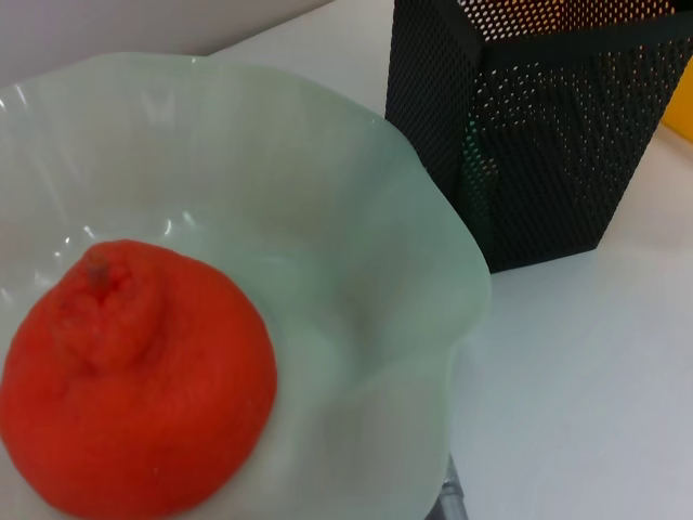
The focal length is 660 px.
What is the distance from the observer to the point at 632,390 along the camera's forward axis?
0.237 m

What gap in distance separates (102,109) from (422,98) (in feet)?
0.405

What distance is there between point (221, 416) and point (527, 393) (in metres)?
0.110

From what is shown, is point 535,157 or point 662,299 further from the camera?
point 662,299

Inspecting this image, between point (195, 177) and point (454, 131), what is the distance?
0.112 meters

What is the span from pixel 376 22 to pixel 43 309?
259 millimetres

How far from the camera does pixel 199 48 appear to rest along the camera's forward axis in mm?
358

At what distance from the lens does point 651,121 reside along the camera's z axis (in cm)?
22.9

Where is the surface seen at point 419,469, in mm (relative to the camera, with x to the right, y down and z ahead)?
(20, 52, 167)

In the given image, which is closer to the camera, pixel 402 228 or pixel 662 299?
pixel 402 228

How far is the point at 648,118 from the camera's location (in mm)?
226

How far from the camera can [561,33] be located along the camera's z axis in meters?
0.182

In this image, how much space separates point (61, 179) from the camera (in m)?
0.258

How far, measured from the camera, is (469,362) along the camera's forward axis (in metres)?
0.243

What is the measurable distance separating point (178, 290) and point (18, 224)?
9.5 centimetres

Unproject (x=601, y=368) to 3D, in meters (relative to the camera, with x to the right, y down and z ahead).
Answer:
(0.095, 0.039, 0.242)

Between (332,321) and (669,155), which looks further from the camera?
(669,155)

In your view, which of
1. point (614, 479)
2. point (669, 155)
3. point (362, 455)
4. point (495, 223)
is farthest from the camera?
point (669, 155)

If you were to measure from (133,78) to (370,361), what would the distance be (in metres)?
0.144

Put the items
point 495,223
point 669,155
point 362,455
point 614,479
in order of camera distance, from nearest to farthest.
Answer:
point 362,455
point 614,479
point 495,223
point 669,155

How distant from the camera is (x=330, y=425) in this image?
0.221 m

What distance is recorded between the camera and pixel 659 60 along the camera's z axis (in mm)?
205

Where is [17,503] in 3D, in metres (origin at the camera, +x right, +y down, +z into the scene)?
(-0.100, 0.075, 0.208)
